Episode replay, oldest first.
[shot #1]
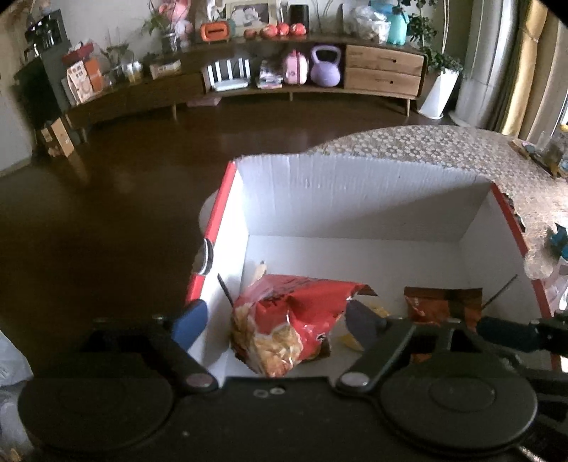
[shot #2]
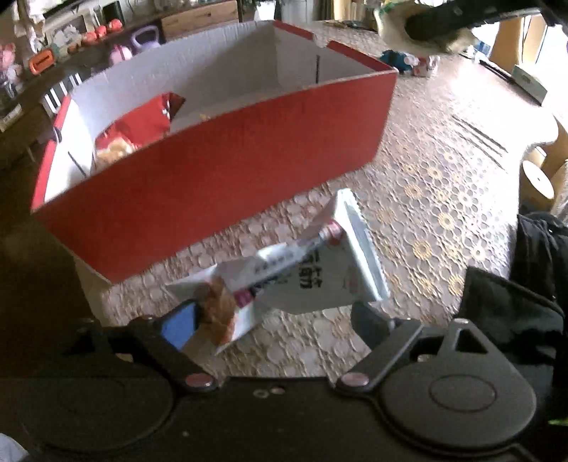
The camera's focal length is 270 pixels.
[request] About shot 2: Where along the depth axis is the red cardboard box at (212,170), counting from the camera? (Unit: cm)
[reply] ~16 centimetres
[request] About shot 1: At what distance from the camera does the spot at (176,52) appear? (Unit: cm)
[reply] ~122 centimetres
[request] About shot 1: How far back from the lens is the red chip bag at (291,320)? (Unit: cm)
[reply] ~16 centimetres
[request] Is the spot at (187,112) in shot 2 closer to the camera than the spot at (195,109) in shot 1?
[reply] yes
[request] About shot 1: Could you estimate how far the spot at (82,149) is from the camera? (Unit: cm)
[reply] ~153 centimetres
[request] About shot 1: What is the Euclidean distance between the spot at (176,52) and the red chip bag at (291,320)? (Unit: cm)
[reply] ~173 centimetres
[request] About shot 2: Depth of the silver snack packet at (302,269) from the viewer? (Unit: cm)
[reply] ~13 centimetres
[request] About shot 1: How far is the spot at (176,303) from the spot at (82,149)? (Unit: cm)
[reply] ~165 centimetres
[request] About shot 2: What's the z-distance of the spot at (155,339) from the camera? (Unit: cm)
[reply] ~8 centimetres
